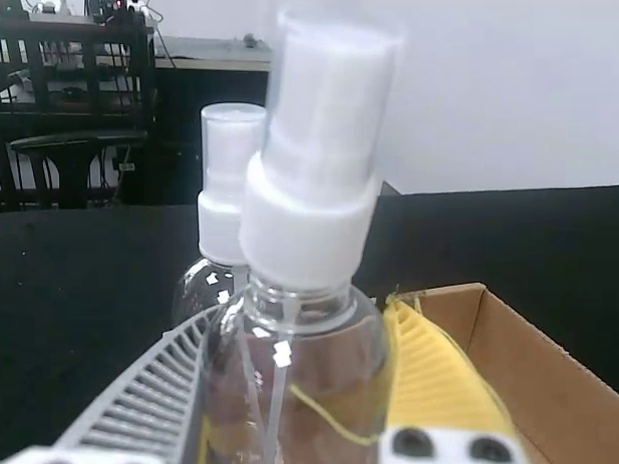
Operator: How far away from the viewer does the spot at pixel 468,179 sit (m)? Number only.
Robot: 1.085
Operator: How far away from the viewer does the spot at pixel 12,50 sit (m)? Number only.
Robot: 1.156
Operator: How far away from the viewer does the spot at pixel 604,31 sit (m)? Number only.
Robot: 0.734
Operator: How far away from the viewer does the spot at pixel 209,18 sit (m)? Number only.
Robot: 1.926
